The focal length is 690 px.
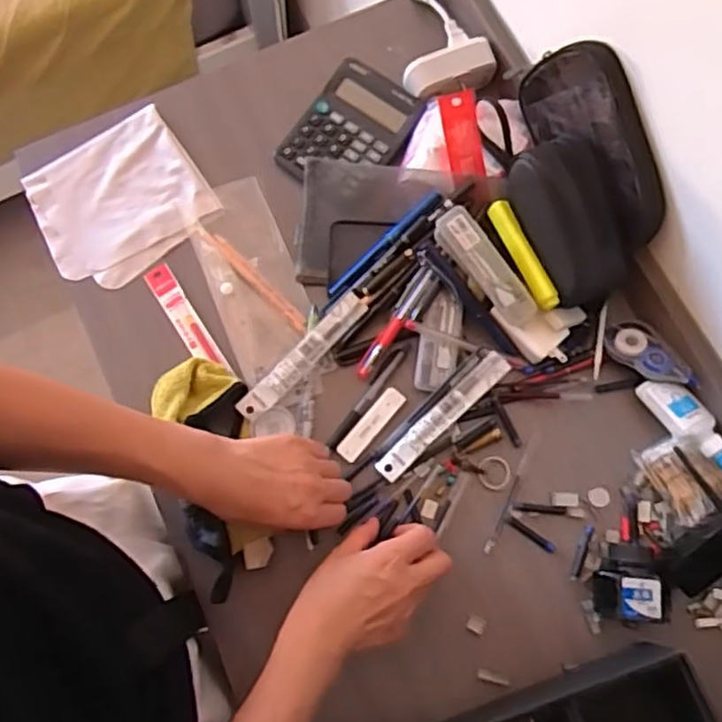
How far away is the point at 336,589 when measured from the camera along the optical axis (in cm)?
51.8

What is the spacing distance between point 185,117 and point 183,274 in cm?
19.1

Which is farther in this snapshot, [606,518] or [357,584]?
[606,518]

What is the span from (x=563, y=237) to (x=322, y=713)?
0.455 m

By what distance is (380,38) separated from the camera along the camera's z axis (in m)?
0.750

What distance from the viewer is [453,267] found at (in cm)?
64.7

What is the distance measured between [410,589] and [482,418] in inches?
7.14

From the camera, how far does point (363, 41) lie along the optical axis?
29.53 inches

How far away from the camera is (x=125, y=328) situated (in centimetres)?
171.8

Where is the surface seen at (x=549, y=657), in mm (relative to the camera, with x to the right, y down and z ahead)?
(161, 253, 594)

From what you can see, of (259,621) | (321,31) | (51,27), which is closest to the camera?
(259,621)

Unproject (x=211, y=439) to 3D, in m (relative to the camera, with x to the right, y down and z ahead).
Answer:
(-0.116, 0.060, 0.530)

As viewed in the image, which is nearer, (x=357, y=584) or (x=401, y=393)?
(x=357, y=584)

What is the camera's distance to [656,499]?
2.042ft

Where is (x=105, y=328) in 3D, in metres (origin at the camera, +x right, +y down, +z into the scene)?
(-0.635, -0.080, 1.709)

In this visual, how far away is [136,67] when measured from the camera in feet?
4.266

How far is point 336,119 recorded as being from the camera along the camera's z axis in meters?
0.706

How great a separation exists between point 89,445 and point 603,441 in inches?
17.48

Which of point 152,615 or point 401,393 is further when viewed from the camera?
point 401,393

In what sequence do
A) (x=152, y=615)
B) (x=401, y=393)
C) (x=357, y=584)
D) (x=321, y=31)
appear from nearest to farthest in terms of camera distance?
(x=152, y=615), (x=357, y=584), (x=401, y=393), (x=321, y=31)

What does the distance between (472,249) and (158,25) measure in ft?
3.010

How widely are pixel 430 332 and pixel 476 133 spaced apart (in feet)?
0.624

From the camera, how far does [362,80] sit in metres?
0.712
